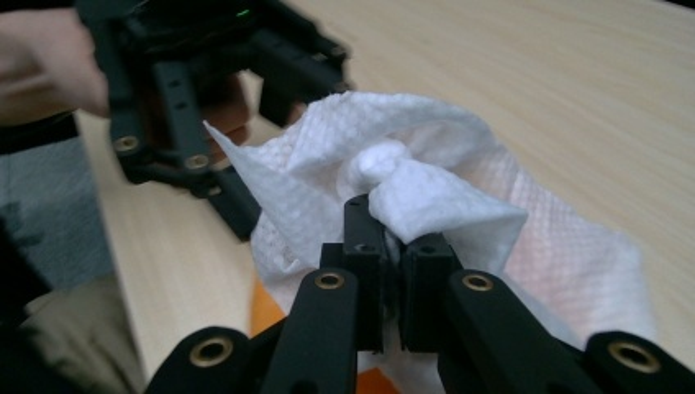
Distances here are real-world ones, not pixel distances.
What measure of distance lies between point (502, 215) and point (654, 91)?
12.91 inches

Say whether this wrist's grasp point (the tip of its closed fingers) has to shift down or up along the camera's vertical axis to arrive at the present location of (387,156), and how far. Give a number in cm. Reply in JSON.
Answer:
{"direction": "up", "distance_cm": 1.8}

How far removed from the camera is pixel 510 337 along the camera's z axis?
0.173 feet

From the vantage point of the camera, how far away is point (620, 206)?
9.18 inches

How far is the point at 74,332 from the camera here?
288 mm

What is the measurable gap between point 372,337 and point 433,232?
0.027 metres

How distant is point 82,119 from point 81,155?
119.4cm

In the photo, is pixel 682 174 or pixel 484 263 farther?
pixel 682 174

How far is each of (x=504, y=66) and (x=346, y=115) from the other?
297mm

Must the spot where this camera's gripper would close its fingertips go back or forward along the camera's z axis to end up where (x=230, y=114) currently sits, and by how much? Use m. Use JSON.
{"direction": "forward", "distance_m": 0.078}

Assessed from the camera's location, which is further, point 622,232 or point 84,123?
point 84,123

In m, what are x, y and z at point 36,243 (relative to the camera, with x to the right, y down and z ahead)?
(-0.922, 0.139, 1.051)

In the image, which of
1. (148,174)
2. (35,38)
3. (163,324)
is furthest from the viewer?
(163,324)

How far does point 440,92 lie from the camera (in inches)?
12.73

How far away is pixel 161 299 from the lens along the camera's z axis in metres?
0.214

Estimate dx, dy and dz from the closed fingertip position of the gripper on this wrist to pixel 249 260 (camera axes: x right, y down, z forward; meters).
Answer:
(-0.071, 0.034, 0.115)

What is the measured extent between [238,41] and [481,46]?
29.5cm

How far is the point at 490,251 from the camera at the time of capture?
0.306ft

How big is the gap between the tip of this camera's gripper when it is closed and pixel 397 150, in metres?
0.024

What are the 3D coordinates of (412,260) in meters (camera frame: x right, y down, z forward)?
(0.013, 0.013, 0.073)

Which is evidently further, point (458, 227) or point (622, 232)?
point (622, 232)

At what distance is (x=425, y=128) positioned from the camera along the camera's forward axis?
105 millimetres

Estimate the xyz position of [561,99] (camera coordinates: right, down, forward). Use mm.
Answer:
(186, -84, 307)

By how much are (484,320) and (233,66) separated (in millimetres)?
149

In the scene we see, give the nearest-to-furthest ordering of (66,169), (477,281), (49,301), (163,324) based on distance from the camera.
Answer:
(477,281)
(163,324)
(49,301)
(66,169)

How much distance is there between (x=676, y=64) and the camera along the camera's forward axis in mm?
327

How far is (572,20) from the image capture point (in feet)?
1.284
